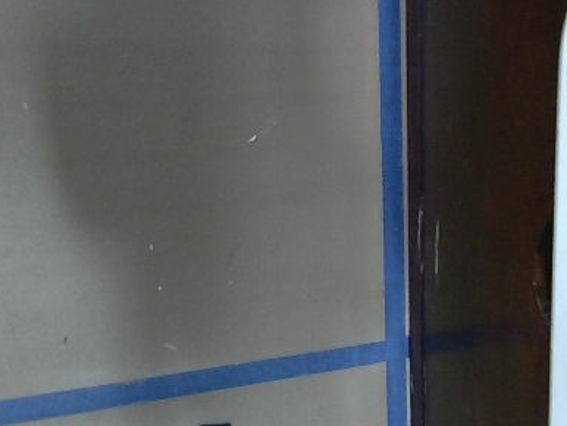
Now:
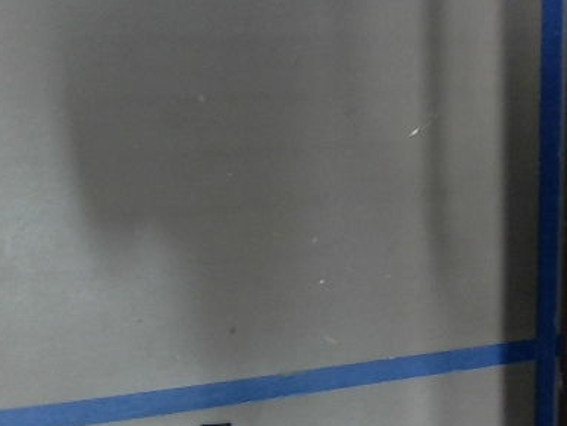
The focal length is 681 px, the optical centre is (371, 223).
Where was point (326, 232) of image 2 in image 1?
[136, 244]
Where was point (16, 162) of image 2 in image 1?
out of view
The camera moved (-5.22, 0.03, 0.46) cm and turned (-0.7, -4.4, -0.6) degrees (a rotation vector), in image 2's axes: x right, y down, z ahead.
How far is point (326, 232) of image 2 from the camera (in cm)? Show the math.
In image 1: (136, 244)
Lens distortion: small
Corrected for the turn = (136, 244) rotated by (0.7, 4.4, 0.6) degrees = (193, 233)
Parallax in x = 193 − 326 = -133 px
Pixels from centre = 193 − 371 = -178 px
Depth = (focal length × move right − pixels from centre × move ahead) ÷ parallax = (681 × (-5.22) − (-178) × 0.46) ÷ (-133) = (-3554.82 − (-81.88)) ÷ (-133) = -3472.94 ÷ (-133) = 26.1 cm
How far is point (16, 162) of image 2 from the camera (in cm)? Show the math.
In image 1: out of view, so can't triangulate
Estimated depth ≈ 23.0 cm
